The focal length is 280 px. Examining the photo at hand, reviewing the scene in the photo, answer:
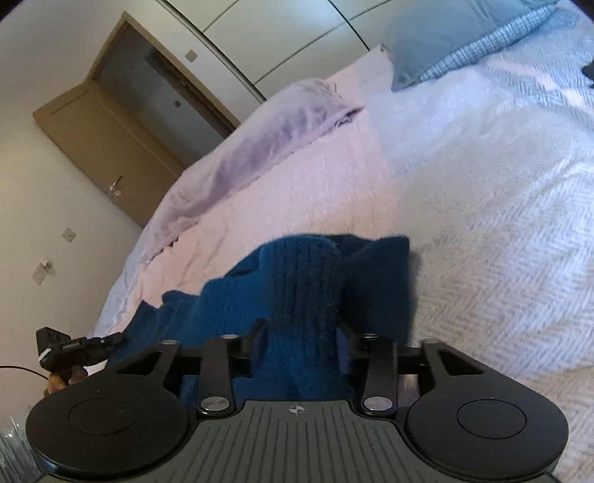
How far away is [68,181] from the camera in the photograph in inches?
59.92

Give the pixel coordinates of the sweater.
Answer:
(308, 282)

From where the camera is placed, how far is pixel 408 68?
1.256 feet

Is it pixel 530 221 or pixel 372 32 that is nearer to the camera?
pixel 530 221

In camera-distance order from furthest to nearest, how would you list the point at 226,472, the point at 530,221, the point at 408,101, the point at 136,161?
1. the point at 136,161
2. the point at 408,101
3. the point at 530,221
4. the point at 226,472

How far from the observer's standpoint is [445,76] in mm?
351

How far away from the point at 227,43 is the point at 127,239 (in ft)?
5.59

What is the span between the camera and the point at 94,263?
1554mm

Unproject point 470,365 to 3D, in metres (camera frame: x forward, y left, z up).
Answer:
(0.068, -0.052, -0.033)

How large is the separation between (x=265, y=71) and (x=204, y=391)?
2250 mm

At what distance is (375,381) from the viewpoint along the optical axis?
6.7cm

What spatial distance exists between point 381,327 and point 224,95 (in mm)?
2366

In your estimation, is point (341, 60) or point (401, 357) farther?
point (341, 60)

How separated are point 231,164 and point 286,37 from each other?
5.223 feet

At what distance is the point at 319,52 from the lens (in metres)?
1.59

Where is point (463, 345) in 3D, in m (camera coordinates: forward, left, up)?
(0.125, -0.090, -0.048)

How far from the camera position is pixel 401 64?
39.4 centimetres

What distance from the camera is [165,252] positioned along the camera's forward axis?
0.77 metres
